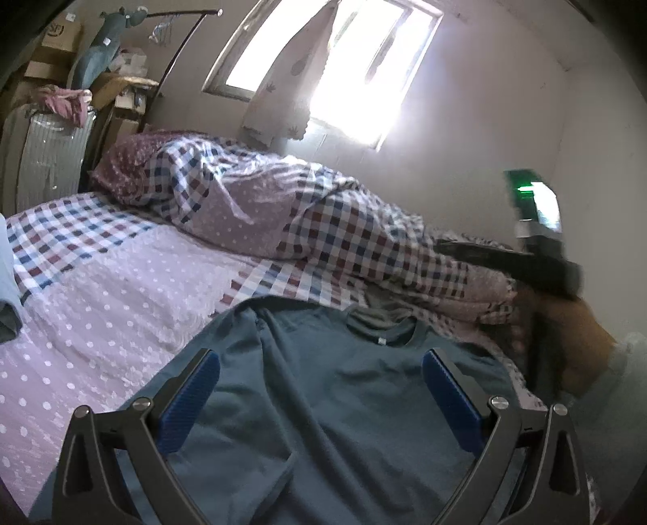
I want to know how far pixel column 451, row 332 is from the camera.
A) 0.725 m B) 0.436 m
Answer:
A
Depth ordering question: pixel column 335, row 173 in front of pixel column 322, row 133 relative to the camera?
A) No B) Yes
Answer:
B
From where this photo was taken, how far away is pixel column 252, row 452?
A) 0.524 m B) 0.302 m C) 0.906 m D) 0.175 m
Answer:
D
I'd like the distance from the camera to pixel column 465, row 186.
A) 1.101 m B) 0.654 m
Answer:
A
Pixel column 514, row 232 is less than 0.5 m from camera, true?
A) No B) Yes
Answer:
A
Length of the straight line joining pixel column 252, row 452 and pixel column 465, row 186?
A) 1.417 m B) 2.900 m
Answer:
A
